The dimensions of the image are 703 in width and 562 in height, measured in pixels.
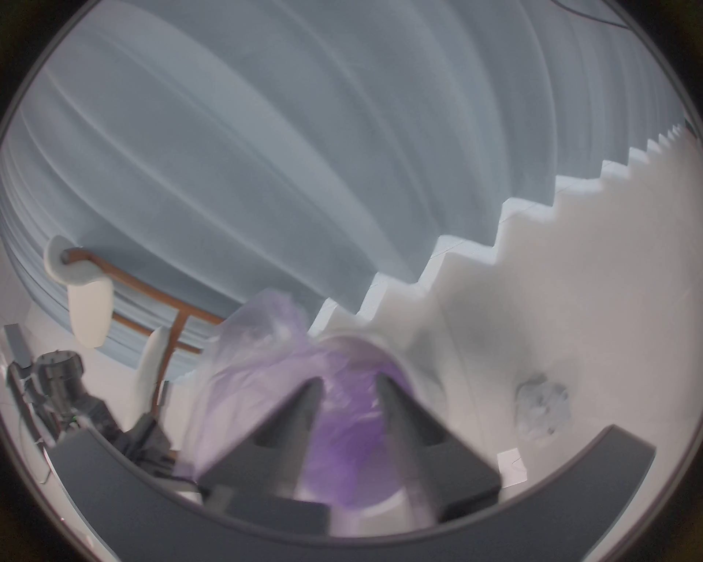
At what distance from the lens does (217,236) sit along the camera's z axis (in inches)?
15.11

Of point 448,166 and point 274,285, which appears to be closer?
point 448,166

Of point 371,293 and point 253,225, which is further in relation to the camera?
point 371,293

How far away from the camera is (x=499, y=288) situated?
32.7cm

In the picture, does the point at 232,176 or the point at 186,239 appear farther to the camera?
the point at 186,239

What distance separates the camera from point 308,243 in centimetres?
37.3

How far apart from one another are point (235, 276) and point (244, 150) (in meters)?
0.301

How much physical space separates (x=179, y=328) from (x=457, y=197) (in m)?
0.702

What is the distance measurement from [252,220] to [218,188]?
3.06 inches

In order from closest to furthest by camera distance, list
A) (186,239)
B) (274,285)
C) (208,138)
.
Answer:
(208,138)
(186,239)
(274,285)

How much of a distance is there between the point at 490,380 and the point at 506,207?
0.417 meters

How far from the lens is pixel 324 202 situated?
12.68 inches

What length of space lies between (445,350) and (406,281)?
0.615ft

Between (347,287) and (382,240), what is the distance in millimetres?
166

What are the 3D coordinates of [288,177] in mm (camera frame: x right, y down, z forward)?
(-106, -178, 291)

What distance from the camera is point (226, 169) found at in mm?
246

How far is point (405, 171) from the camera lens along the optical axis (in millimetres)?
306

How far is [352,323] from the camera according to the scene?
552mm

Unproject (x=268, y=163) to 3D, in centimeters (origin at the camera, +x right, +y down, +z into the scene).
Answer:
(-13.5, -19.7, 27.0)

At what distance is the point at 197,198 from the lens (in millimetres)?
232

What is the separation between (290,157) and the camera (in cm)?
22.6

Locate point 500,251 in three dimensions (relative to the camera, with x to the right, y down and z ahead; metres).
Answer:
(0.339, -0.067, 0.354)

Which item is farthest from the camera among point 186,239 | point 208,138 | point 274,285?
point 274,285
